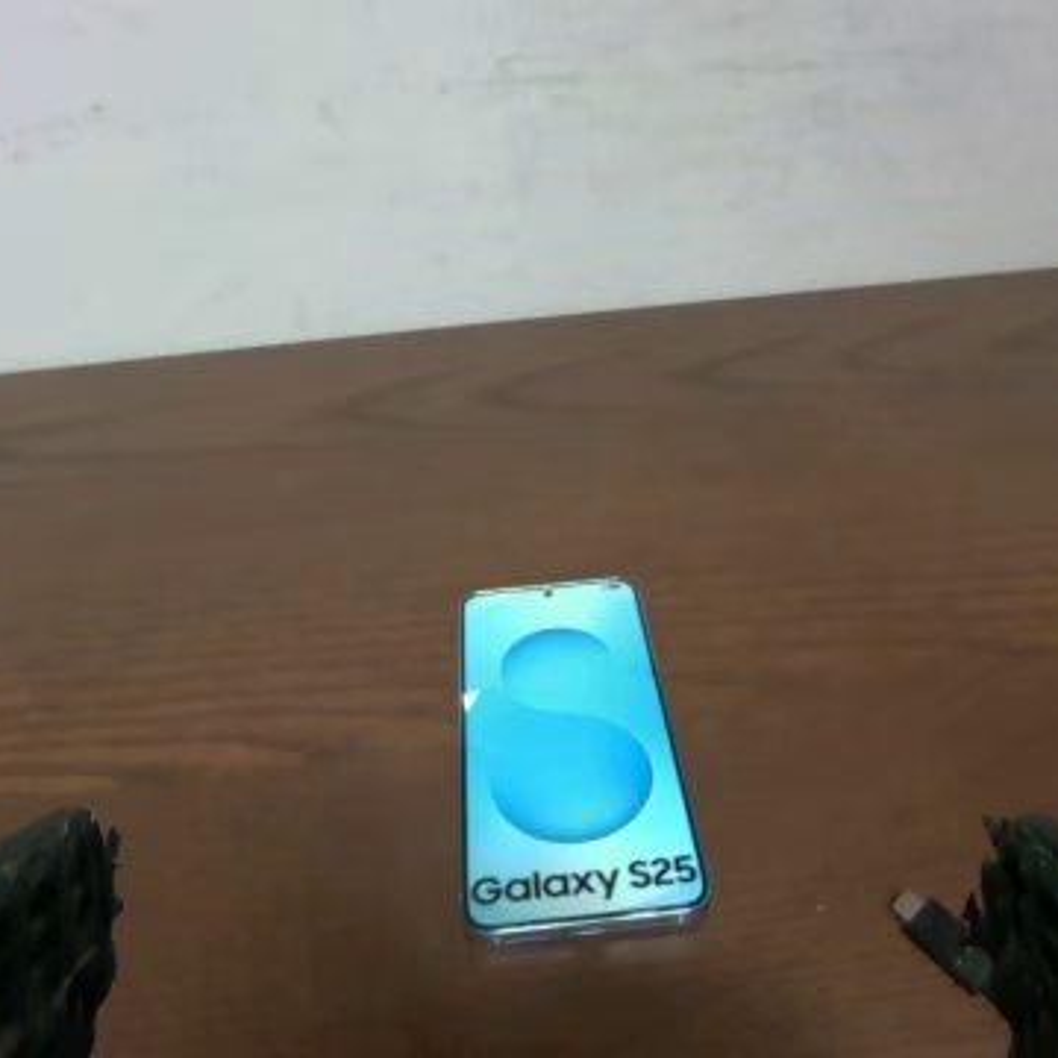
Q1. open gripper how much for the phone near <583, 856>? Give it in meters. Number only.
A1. 0.067

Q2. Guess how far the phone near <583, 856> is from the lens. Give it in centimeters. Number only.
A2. 27.5

